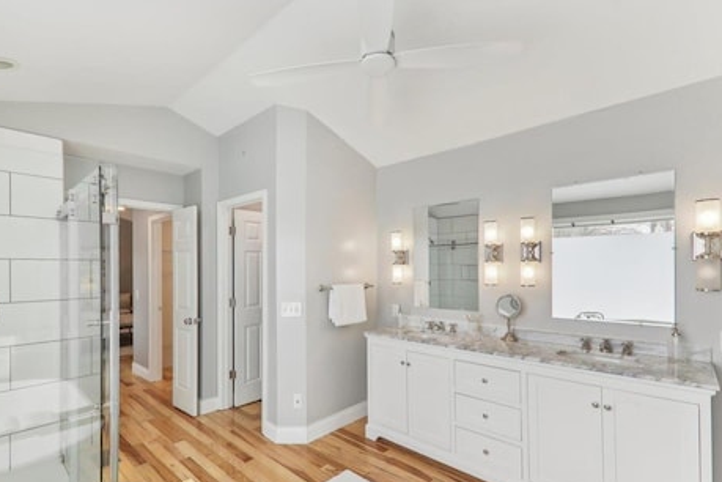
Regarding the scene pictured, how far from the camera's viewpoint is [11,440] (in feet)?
6.71

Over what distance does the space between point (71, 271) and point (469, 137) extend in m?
3.00

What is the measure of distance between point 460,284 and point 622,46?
1813 mm

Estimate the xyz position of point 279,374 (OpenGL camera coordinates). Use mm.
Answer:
(-681, -1095, -3061)

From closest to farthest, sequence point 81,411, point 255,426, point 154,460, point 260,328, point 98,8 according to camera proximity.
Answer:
point 98,8, point 81,411, point 154,460, point 255,426, point 260,328

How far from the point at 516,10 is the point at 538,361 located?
1.87 m

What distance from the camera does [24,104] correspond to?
103 inches

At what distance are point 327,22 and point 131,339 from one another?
5.64 metres

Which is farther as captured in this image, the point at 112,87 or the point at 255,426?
the point at 255,426

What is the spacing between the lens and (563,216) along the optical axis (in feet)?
9.22

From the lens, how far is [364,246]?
3.73 metres

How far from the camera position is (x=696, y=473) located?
5.96ft

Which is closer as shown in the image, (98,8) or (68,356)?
(98,8)

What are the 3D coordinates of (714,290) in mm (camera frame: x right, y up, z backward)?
(1899, -284, -2254)

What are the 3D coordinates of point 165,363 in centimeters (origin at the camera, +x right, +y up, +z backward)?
(-259, -162, -483)

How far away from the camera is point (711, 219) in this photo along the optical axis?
2.28 metres

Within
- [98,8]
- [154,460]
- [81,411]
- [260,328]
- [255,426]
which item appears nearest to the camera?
[98,8]

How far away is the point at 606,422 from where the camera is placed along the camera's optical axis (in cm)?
206

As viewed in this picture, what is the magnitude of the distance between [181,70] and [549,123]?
100 inches

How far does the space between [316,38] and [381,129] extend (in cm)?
111

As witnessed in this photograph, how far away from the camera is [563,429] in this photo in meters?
2.19

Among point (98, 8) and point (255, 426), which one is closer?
point (98, 8)

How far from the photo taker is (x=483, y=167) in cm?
321
